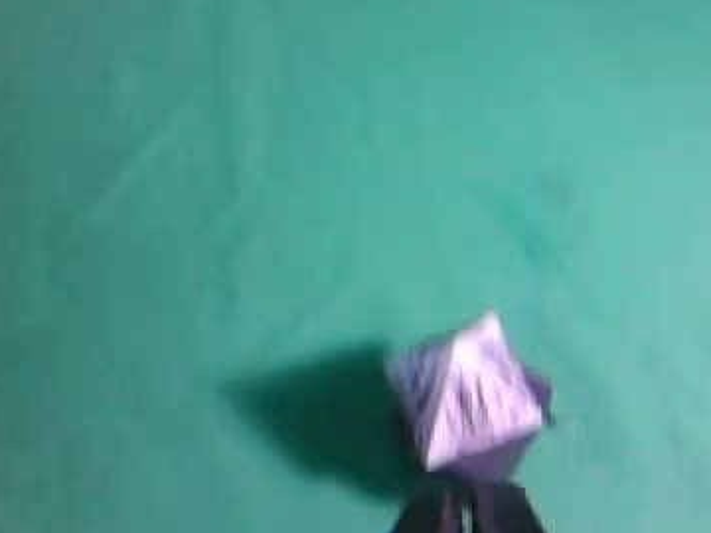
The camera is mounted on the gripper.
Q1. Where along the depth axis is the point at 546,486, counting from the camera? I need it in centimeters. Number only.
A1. 51

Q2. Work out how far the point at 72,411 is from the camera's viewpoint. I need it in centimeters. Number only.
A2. 56

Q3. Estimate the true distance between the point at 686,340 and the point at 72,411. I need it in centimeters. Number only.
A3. 35

